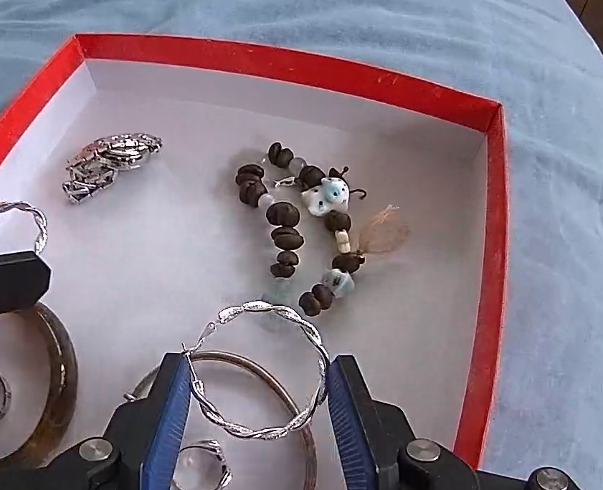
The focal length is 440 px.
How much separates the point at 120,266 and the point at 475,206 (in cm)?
14.0

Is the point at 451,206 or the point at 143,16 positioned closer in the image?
the point at 451,206

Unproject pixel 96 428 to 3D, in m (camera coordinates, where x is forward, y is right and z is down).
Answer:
(0.130, -0.069, 0.063)

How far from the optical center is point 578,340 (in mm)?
153

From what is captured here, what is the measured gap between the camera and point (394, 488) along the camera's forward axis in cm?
6.9

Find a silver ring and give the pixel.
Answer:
[204,471]

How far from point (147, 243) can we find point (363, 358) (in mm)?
93

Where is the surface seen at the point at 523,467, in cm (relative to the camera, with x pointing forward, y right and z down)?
(12.6, 7.9, 7.6)

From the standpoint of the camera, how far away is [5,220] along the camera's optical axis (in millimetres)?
168

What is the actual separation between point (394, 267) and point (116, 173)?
12.3cm

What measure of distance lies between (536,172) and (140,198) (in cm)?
18.7

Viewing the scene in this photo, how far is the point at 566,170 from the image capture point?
20.1cm

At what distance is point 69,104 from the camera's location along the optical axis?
194 mm

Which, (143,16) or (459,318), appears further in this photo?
(143,16)

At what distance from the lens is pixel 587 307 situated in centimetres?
16.1

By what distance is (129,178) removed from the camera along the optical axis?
183 millimetres

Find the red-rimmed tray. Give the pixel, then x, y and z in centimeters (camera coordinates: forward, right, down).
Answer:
(497,222), at (13.6, 6.5, -0.8)

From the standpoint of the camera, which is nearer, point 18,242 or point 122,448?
point 122,448

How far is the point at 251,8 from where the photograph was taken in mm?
252
